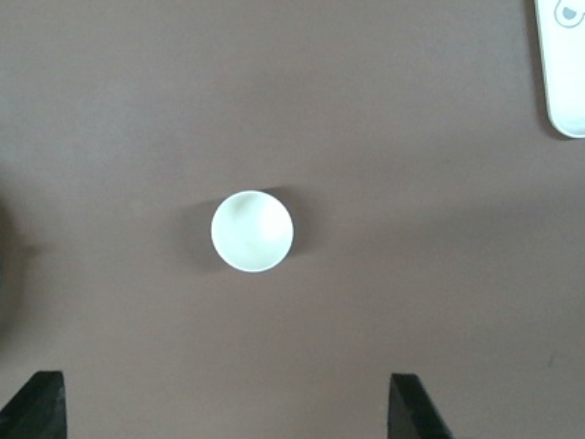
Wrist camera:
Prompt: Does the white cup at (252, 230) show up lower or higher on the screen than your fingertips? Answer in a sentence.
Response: The white cup at (252, 230) is higher in the picture.

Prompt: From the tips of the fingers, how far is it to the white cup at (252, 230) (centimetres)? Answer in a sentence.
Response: Measured at the fingertips, my distance to the white cup at (252, 230) is 42.9 cm.

